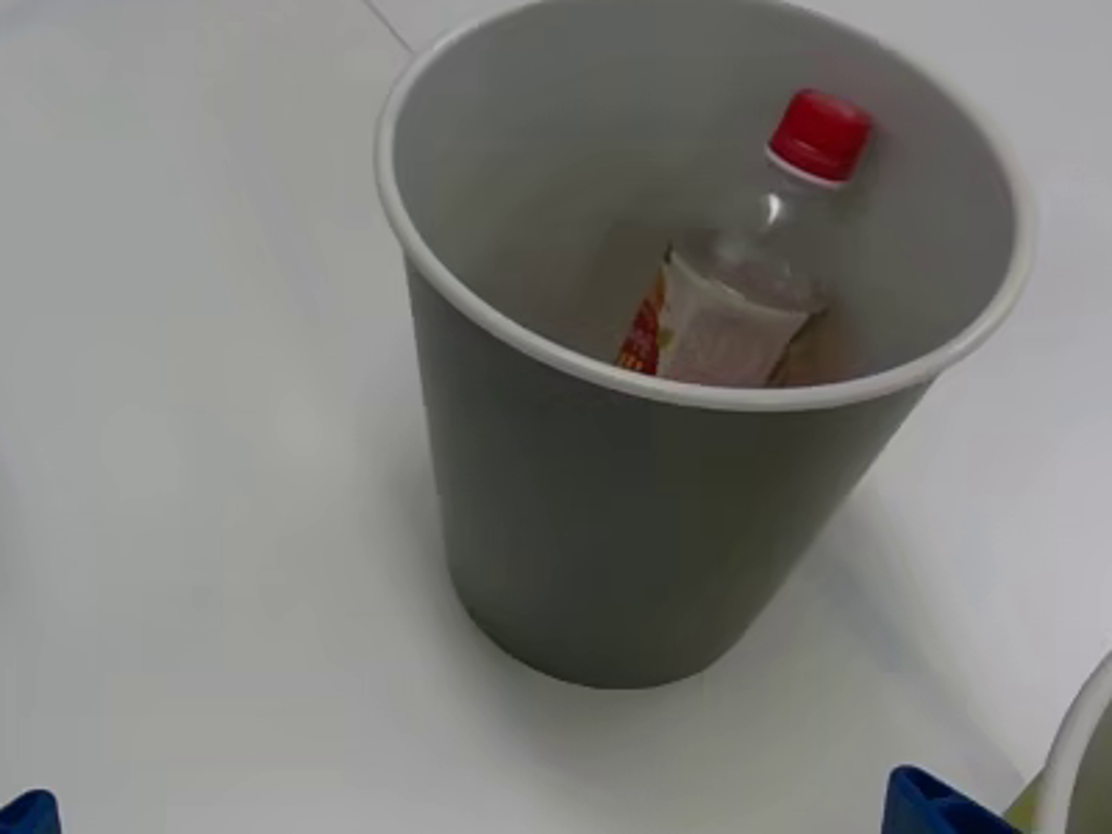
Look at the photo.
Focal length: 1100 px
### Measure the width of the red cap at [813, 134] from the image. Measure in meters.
0.030 m

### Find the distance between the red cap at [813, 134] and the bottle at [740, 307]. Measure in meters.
0.065 m

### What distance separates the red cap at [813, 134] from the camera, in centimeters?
38.6 cm

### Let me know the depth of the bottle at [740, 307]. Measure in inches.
15.9 in

